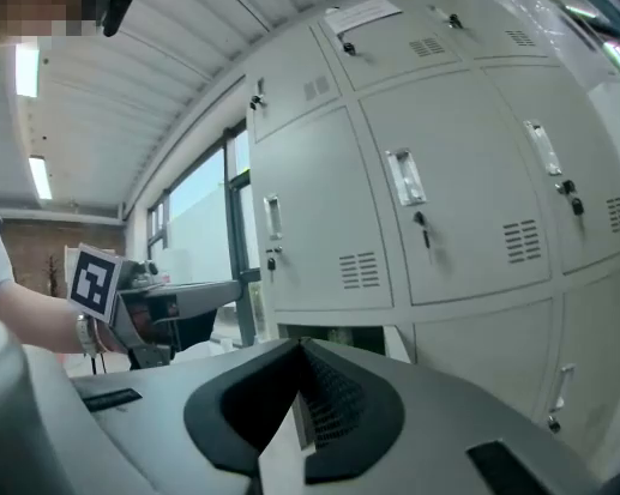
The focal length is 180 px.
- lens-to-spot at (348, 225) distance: 330 mm
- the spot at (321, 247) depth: 354 mm
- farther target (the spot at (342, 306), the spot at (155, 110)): the spot at (155, 110)
